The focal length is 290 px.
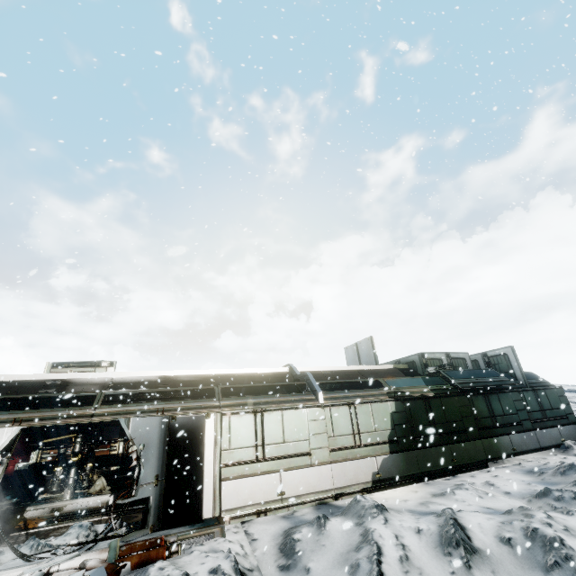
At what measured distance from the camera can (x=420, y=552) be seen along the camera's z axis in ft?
19.6

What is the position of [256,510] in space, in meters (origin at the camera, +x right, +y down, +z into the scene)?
(-0.93, 6.47, 8.37)

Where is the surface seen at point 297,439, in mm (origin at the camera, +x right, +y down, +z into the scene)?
(314, 5039, 9570)

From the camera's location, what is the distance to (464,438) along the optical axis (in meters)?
11.9

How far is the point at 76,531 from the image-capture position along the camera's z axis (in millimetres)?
7398

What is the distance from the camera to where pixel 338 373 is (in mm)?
14078

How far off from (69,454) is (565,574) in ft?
58.9

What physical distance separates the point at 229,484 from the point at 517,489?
368 inches

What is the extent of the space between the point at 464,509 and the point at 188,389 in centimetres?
889

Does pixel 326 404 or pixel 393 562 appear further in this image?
pixel 326 404

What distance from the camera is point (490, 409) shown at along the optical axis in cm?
1306

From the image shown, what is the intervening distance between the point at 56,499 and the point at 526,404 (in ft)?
71.0

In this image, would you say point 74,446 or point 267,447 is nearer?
point 267,447

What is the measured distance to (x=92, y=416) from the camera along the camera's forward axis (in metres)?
8.26

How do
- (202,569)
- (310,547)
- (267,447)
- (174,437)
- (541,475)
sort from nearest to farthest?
(202,569), (310,547), (174,437), (267,447), (541,475)

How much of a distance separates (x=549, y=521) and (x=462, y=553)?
2.34m

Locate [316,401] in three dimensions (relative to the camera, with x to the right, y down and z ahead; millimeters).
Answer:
(1053, 4228, 10695)

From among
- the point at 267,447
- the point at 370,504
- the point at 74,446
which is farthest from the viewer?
the point at 74,446

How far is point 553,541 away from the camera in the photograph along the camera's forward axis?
5770mm

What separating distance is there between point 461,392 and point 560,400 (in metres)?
6.50

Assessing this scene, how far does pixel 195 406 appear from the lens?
9.36 m

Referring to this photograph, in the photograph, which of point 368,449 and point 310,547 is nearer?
point 310,547

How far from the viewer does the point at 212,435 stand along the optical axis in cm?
889
